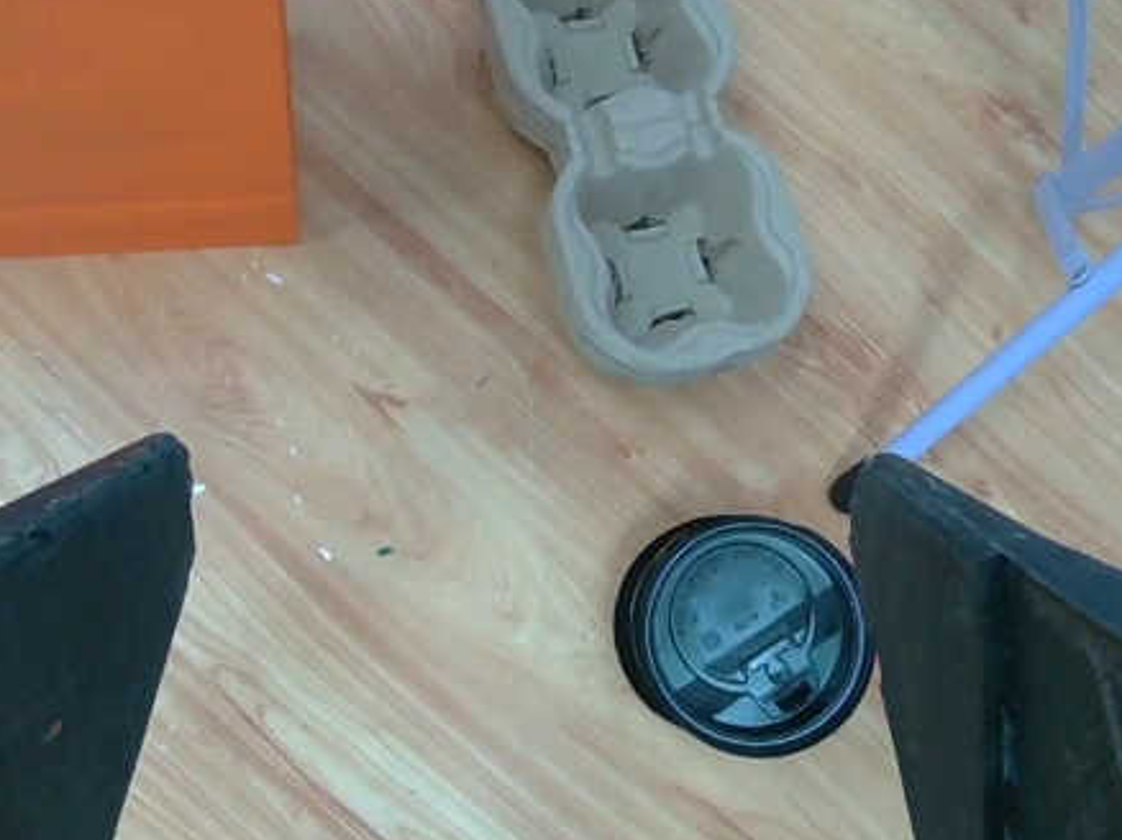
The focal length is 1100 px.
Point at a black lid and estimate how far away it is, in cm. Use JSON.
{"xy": [736, 618], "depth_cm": 43.8}
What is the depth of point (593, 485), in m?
0.50
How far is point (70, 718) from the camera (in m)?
0.11
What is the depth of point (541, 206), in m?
0.54
